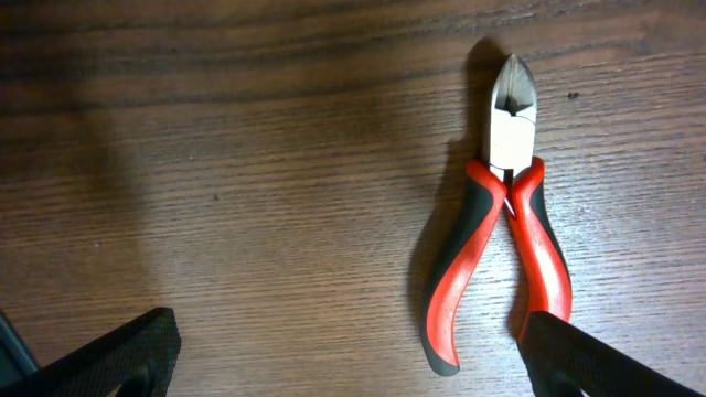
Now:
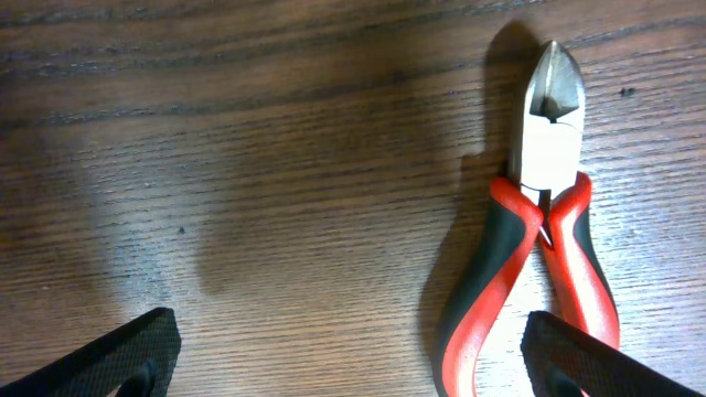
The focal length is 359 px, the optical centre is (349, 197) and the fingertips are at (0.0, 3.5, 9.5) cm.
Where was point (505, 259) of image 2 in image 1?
[477, 226]
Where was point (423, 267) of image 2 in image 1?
[412, 235]
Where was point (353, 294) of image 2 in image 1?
[354, 258]
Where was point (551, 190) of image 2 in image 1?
[513, 169]
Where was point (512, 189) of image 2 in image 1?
[484, 169]
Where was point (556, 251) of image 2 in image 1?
[518, 221]
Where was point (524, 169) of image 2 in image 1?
[491, 152]
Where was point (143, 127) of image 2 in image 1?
[193, 111]
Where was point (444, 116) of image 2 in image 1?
[431, 110]
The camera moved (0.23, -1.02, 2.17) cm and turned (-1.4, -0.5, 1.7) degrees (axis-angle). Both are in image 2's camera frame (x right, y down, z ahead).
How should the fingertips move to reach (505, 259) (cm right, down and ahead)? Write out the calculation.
Same point in image 1: (477, 226)
Lens distortion: small
Without the rotation = (477, 226) rotated by (1.4, 0.5, -1.7) degrees = (481, 213)
Shift in y = 213 - 259 = -46 px
Pixels from centre = 213 - 197 = 16 px
Depth = (focal length × move down - pixels from centre × move ahead) / shift = (359 × (-1.02) - 16 × 2.17) / (-46) = (-366.18 - 34.72) / (-46) = -400.9 / (-46) = 8.7 cm
Right of the camera = (x - centre x) × depth / focal length = (505 - 349) × 8.7 / 359 = 3.8 cm
Down from the camera = (y - centre y) × depth / focal length = (259 - 197) × 8.7 / 359 = 1.5 cm
From the fingertips = (right, down, depth) - fingertips = (3.8, 1.5, 8.7) - (0.0, 3.5, 9.5) = (3.8, -2.0, -0.8) cm
Between the fingers? no
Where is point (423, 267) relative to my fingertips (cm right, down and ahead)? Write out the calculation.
Same point in image 1: (412, 235)
Lens distortion: small
Without the rotation = (412, 235) rotated by (1.4, 0.5, -1.7) degrees = (416, 224)
Shift in y = 224 - 267 = -43 px
Pixels from centre = 224 - 197 = 27 px
Depth = (focal length × move down - pixels from centre × move ahead) / shift = (359 × (-1.02) - 27 × 2.17) / (-43) = (-366.18 - 58.59) / (-43) = -424.77 / (-43) = 9.9 cm
Right of the camera = (x - centre x) × depth / focal length = (423 - 349) × 9.9 / 359 = 2.0 cm
Down from the camera = (y - centre y) × depth / focal length = (267 - 197) × 9.9 / 359 = 1.9 cm
From the fingertips = (right, down, depth) - fingertips = (2.0, 1.9, 9.9) - (0.0, 3.5, 9.5) = (2.0, -1.6, 0.4) cm
Between the fingers? maybe
